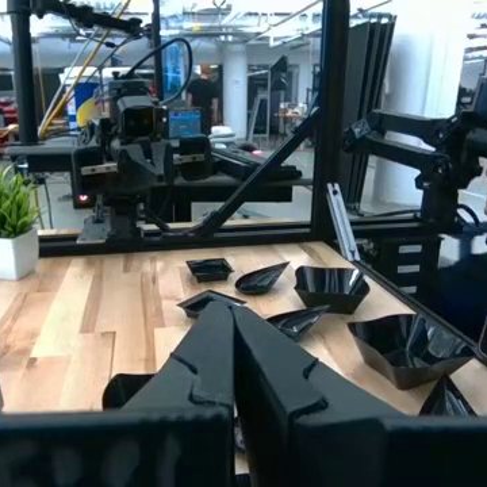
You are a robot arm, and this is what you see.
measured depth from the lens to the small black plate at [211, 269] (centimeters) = 66.5
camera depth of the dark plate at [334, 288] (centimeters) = 57.8
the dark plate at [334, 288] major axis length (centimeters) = 9.4
